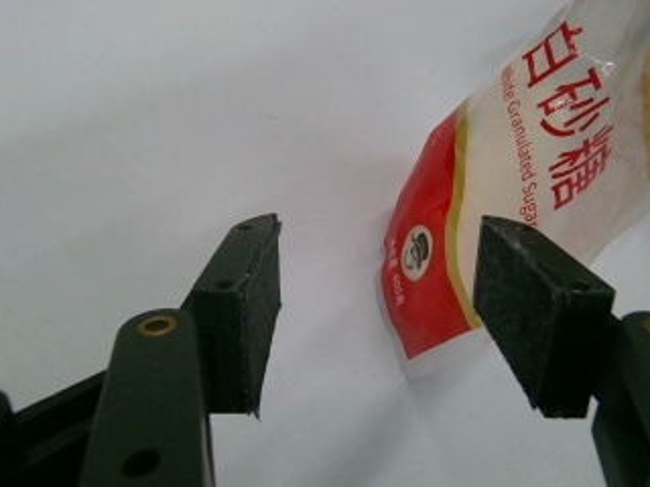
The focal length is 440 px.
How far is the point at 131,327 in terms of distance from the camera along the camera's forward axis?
2.84 inches

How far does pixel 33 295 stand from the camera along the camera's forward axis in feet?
0.55

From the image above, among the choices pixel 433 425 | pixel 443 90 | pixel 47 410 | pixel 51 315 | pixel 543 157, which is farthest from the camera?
pixel 443 90

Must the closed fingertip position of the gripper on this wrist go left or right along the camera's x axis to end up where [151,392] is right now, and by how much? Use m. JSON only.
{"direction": "left", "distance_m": 0.035}

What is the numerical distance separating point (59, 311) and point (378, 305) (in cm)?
13.2

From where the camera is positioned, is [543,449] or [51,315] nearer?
[51,315]

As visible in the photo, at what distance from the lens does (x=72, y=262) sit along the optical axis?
177 mm

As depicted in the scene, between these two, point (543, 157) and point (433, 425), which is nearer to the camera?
point (543, 157)

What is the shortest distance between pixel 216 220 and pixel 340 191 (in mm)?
66

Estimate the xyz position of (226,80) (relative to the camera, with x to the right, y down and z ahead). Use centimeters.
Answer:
(-5.4, -9.0, 24.2)

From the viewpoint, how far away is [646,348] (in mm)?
64

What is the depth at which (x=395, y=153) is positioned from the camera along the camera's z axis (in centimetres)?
25.6

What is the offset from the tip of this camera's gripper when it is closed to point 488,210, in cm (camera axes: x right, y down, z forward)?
(4.6, -1.4, 4.4)

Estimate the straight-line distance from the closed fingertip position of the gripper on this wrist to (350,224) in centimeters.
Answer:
11.3

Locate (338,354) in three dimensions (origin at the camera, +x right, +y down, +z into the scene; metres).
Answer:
(0.006, 0.048, 0.192)

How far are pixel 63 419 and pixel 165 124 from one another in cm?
17.7

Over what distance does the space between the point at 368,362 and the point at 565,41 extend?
14.4 centimetres

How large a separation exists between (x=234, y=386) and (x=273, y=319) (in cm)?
2.2

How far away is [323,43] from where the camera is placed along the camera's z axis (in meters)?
0.28

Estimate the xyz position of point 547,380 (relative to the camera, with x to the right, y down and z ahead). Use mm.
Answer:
(39, 24, 76)

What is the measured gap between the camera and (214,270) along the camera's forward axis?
0.274 feet

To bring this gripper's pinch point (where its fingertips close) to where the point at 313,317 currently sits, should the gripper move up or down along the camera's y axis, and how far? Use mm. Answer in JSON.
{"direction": "down", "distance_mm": 31}

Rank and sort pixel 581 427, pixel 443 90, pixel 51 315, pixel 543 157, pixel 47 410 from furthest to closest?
pixel 443 90
pixel 581 427
pixel 51 315
pixel 543 157
pixel 47 410

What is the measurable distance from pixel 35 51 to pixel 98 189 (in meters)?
0.08

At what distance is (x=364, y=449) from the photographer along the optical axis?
0.18m

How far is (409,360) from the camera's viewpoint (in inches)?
7.53
